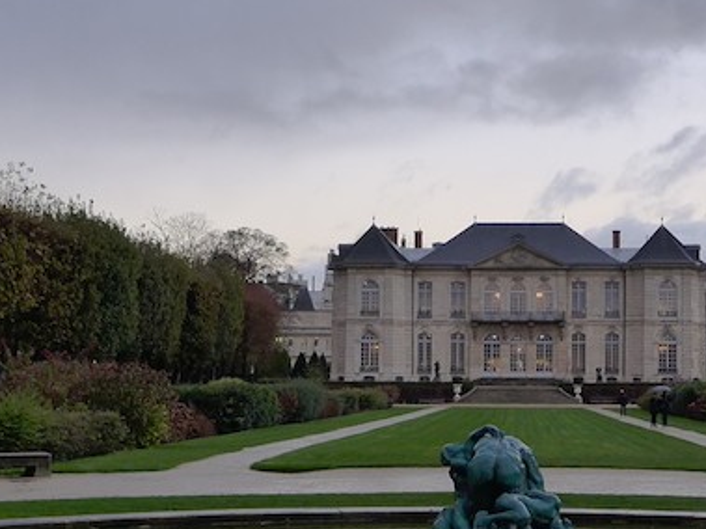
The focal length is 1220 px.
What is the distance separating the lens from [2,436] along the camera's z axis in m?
18.7

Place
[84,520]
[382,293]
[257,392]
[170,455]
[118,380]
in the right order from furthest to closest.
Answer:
[382,293] → [257,392] → [118,380] → [170,455] → [84,520]

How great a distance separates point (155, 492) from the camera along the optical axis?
1377 cm

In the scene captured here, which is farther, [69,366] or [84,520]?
[69,366]

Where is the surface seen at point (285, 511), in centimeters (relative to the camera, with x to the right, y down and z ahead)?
(-60, 227, 1131)

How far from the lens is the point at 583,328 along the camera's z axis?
72351 mm

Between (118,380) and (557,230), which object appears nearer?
(118,380)

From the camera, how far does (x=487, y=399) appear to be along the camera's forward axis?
181 ft

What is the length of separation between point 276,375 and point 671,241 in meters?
24.8

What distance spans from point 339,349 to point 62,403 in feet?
169

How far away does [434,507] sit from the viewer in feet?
37.5

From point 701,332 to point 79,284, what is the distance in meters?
45.9

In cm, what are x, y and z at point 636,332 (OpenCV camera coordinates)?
(1679, 402, 7103)

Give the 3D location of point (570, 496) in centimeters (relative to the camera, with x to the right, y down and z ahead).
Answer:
(227, 242, 1250)

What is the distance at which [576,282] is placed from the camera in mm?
72659

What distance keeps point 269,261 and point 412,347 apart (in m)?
9.90

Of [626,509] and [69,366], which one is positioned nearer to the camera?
[626,509]

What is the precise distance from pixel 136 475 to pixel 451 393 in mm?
43382

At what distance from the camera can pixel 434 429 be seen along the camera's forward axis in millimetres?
27669

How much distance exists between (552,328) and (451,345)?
20.2 ft

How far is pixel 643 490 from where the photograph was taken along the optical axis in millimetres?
13587

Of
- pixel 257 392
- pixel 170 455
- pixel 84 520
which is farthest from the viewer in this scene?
pixel 257 392

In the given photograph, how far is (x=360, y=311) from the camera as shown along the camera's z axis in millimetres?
73779
